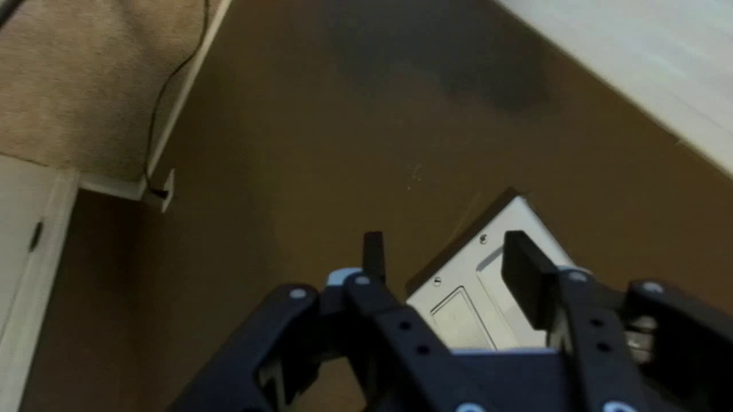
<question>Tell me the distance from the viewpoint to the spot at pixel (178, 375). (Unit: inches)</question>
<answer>29.1 inches</answer>
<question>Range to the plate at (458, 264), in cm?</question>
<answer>28.3 centimeters</answer>
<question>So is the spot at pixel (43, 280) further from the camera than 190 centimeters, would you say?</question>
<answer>no</answer>
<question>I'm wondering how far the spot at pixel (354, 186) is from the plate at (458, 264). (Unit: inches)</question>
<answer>6.3 inches</answer>
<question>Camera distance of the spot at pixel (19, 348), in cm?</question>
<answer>102.5 centimeters</answer>
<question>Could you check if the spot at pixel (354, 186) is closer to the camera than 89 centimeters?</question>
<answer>yes</answer>
